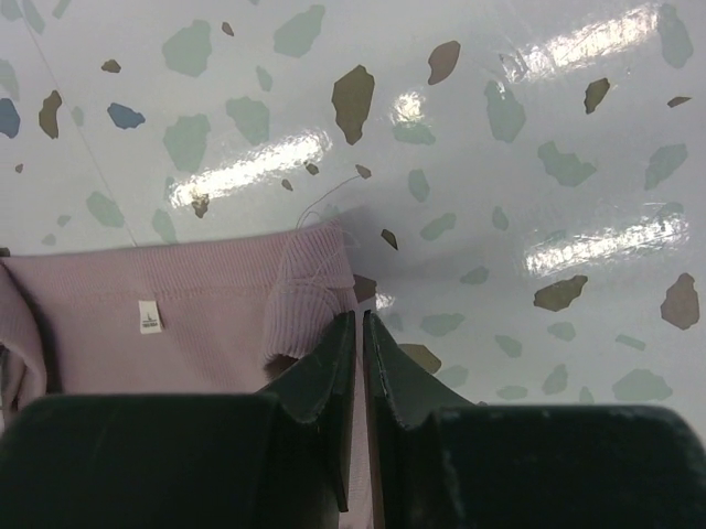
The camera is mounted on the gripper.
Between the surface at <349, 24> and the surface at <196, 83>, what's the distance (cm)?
Around 6.0cm.
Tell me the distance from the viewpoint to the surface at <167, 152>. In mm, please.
Around 170mm.
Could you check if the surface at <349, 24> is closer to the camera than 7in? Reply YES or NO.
YES.
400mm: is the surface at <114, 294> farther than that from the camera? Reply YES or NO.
NO.
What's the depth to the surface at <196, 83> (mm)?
Around 158mm.
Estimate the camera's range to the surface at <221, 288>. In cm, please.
Around 18.3cm.
